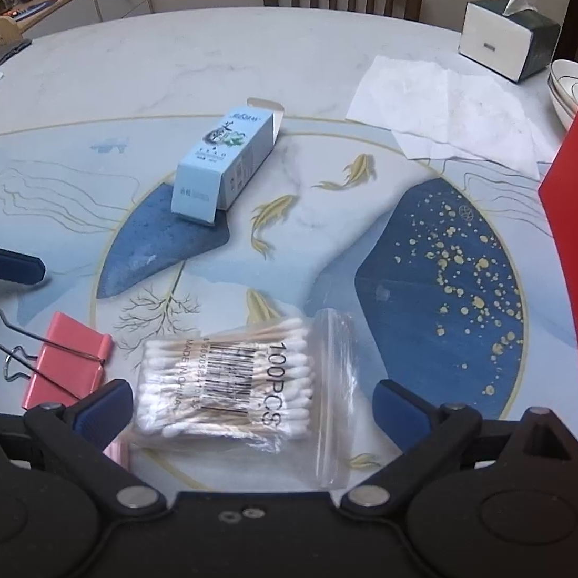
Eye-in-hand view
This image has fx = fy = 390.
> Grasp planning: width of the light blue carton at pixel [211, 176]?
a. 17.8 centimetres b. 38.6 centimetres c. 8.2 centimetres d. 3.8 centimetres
d
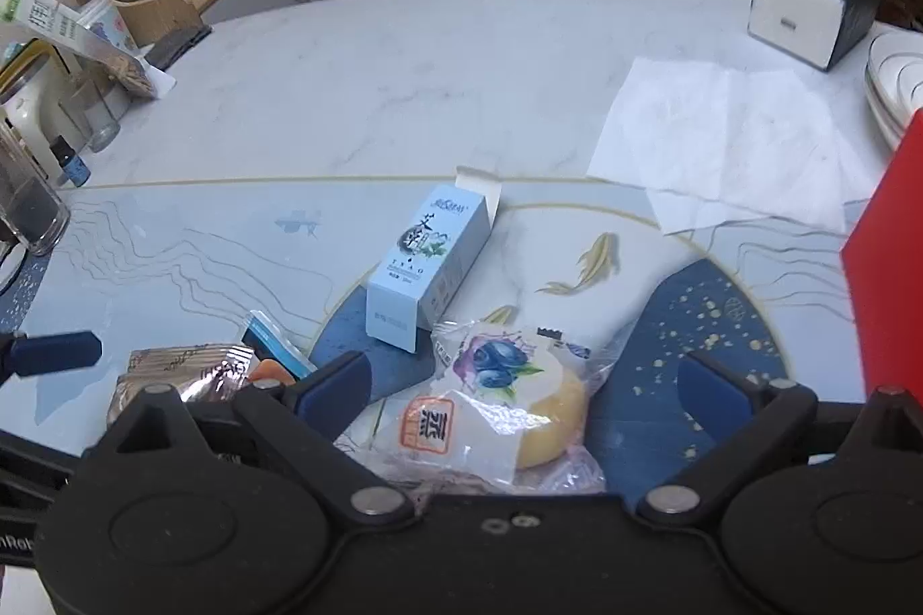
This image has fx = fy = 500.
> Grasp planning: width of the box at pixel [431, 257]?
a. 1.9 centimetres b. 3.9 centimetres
b
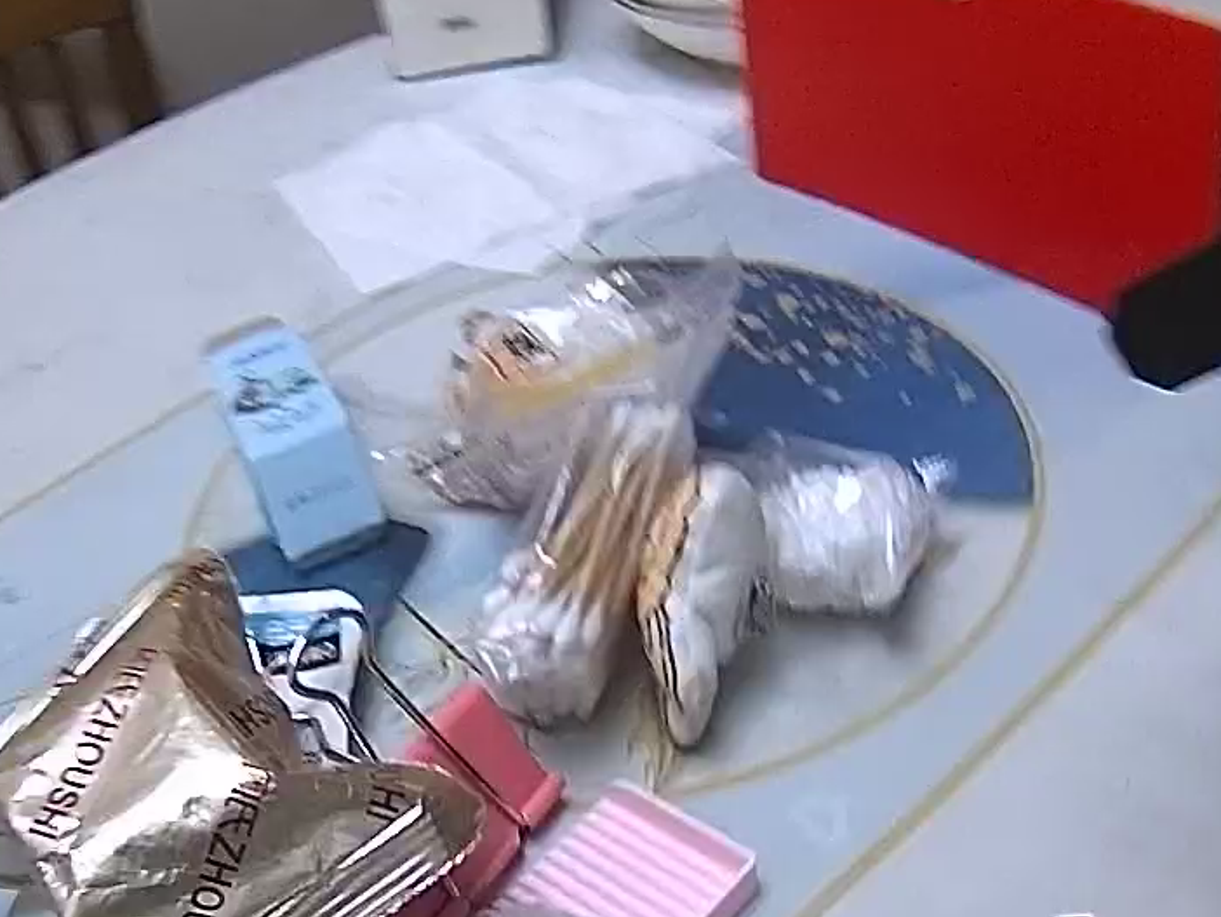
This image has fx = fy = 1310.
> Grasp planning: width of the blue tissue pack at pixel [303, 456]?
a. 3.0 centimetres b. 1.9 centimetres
a
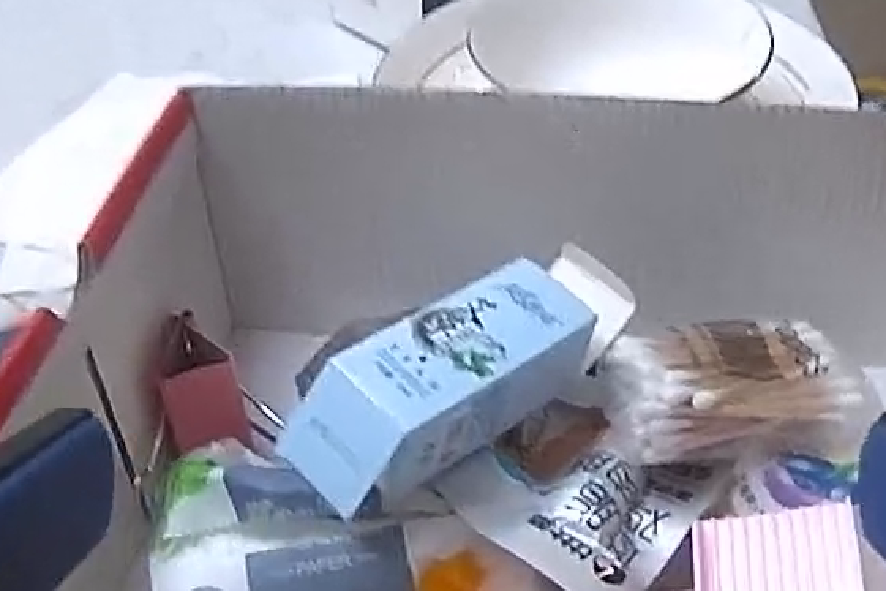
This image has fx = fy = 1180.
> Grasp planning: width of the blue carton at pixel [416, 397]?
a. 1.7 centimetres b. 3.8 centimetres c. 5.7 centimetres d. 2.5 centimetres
b
